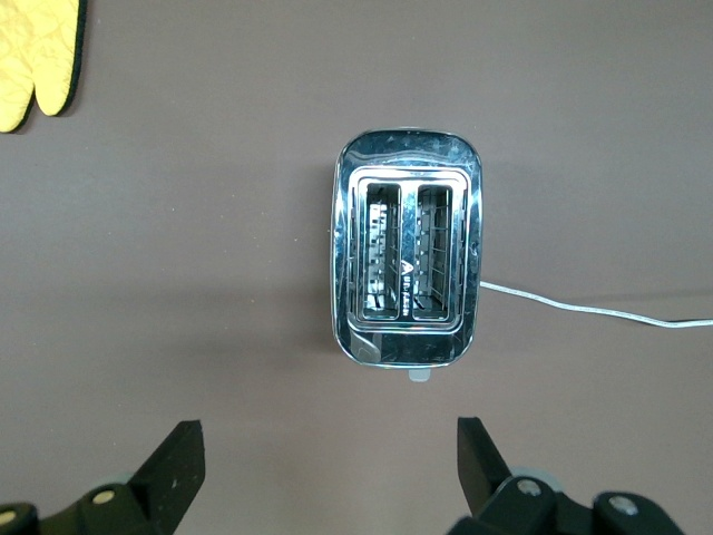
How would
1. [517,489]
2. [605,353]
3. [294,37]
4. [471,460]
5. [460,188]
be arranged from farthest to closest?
1. [605,353]
2. [294,37]
3. [460,188]
4. [471,460]
5. [517,489]

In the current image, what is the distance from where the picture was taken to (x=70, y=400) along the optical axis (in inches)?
25.80

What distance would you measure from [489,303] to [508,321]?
0.040 m

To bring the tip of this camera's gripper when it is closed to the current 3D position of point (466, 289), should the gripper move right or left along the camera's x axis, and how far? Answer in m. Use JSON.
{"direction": "right", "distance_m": 0.122}

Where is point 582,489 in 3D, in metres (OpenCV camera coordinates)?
(0.348, 0.344, 0.666)

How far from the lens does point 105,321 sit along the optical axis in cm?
64.2

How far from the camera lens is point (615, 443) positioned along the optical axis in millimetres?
658

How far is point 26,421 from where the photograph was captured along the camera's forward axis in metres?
0.659

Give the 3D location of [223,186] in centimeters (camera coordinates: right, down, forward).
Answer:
(-19.6, -11.9, 62.0)

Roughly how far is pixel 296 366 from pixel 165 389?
0.672ft

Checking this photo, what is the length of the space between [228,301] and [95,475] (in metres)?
0.353

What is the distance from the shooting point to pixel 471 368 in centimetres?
64.7

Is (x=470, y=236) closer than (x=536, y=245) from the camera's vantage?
Yes

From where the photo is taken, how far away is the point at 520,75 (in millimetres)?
602

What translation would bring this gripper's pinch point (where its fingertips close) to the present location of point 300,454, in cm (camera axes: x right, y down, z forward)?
(-8.0, 22.6, 49.9)

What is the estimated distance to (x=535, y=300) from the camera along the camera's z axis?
635 millimetres

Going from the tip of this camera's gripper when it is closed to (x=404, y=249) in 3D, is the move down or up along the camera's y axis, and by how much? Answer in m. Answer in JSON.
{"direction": "up", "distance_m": 0.080}

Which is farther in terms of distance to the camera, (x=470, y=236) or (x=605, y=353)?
(x=605, y=353)

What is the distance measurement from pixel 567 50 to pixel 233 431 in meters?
0.740

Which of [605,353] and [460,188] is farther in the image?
[605,353]

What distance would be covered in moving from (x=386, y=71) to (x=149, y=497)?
60.1 centimetres

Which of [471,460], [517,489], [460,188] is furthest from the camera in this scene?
[460,188]

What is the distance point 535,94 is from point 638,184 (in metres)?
0.199

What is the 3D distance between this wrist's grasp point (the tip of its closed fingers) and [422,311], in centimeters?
31.5

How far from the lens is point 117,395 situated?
25.75 inches

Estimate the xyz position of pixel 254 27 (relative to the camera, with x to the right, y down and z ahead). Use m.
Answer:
(-0.146, -0.338, 0.597)

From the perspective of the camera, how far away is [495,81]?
603 mm
